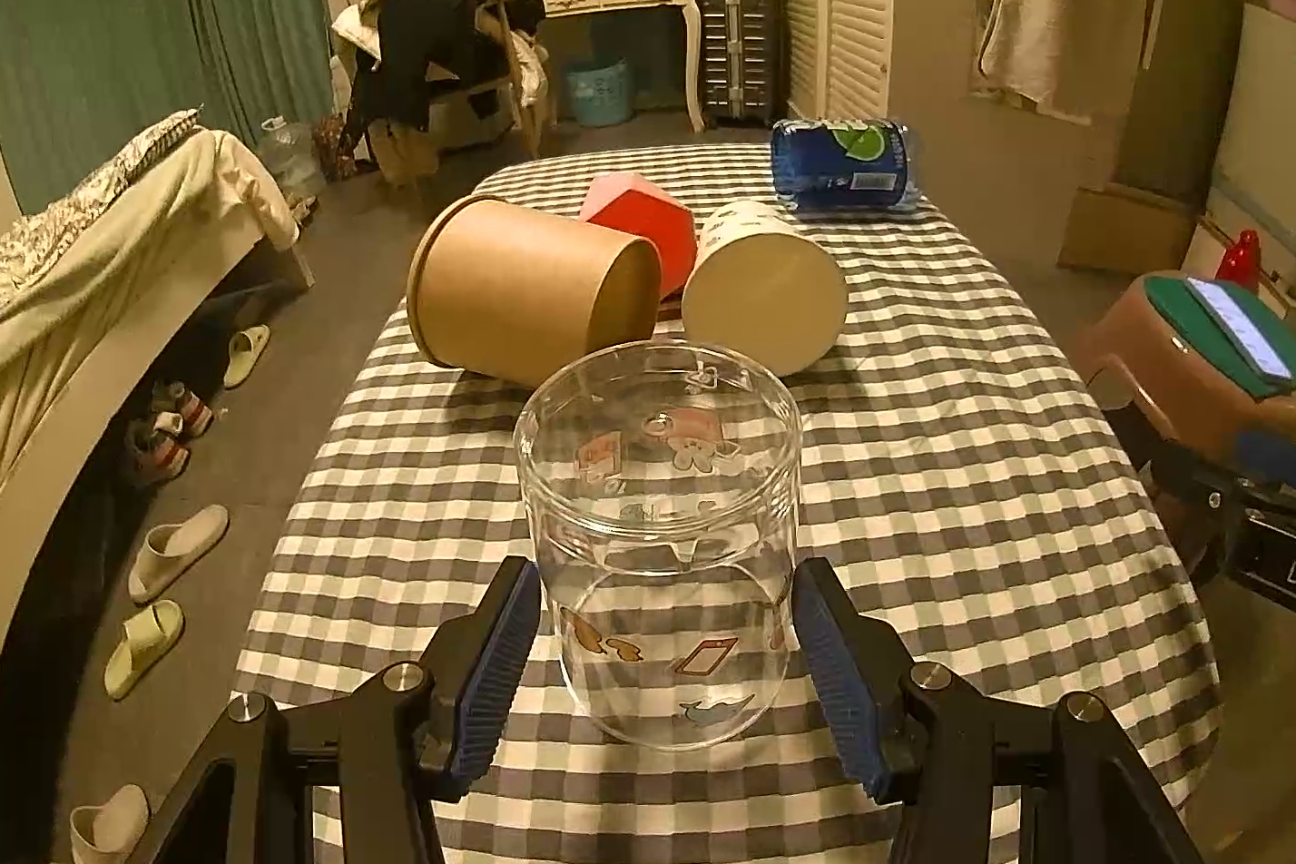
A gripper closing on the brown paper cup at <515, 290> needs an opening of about 7 cm.
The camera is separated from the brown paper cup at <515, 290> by 21 cm.
